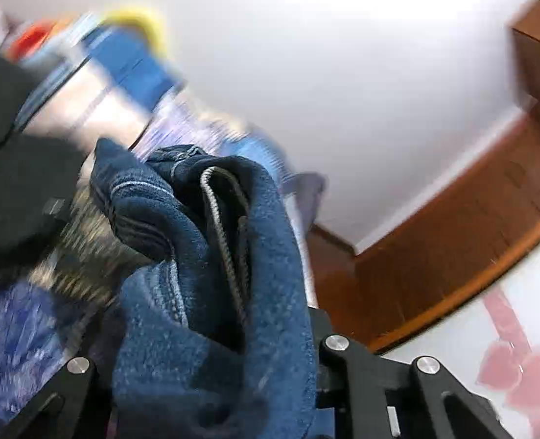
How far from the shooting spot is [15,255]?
20.5 centimetres

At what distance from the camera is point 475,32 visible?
1.200 meters

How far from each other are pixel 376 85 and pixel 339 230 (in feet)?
3.645

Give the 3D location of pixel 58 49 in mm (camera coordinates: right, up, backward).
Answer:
(-329, 266, -327)

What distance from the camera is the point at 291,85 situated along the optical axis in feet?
4.448

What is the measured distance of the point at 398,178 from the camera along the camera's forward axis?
193.3 centimetres

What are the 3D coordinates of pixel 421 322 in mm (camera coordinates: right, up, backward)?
(654, -441, -1123)

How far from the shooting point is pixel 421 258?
6.140 feet

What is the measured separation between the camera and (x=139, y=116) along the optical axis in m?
0.479

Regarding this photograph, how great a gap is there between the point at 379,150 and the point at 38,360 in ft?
6.105

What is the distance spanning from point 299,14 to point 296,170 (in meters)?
0.886

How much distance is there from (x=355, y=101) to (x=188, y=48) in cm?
88.5

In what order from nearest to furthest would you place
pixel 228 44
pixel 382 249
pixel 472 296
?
1. pixel 472 296
2. pixel 228 44
3. pixel 382 249

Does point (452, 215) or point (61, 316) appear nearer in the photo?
point (61, 316)

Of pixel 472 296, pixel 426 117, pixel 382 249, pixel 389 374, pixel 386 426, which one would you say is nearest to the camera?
pixel 386 426

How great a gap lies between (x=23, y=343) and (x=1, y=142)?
0.208m

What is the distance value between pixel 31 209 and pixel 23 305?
0.102 metres

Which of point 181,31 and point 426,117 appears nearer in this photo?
point 181,31

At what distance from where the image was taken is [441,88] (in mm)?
1463

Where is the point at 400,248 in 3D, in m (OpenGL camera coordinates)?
(0.956, -0.216, -2.050)

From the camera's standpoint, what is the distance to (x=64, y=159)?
0.281 metres

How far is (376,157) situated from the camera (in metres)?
1.770

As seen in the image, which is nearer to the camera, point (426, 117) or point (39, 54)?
point (39, 54)
